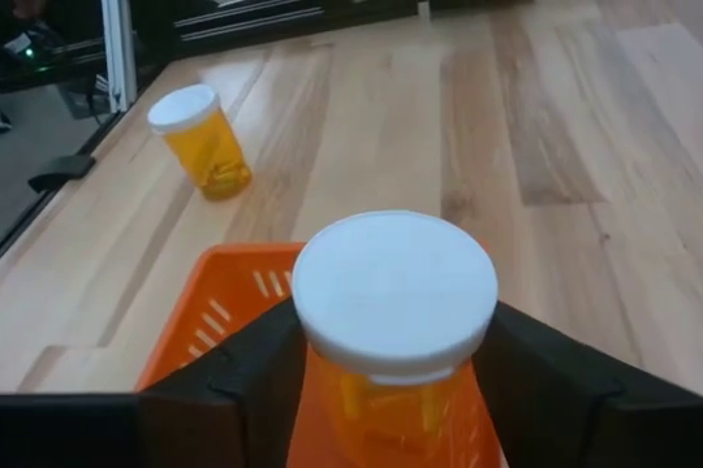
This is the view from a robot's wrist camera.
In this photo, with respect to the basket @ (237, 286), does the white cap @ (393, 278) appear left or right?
right
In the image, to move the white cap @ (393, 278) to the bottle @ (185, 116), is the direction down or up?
up
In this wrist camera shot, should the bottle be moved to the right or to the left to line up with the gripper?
right
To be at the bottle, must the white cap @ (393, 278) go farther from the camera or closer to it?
farther
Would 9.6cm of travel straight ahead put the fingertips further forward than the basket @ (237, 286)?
yep
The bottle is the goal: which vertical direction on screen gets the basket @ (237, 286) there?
up
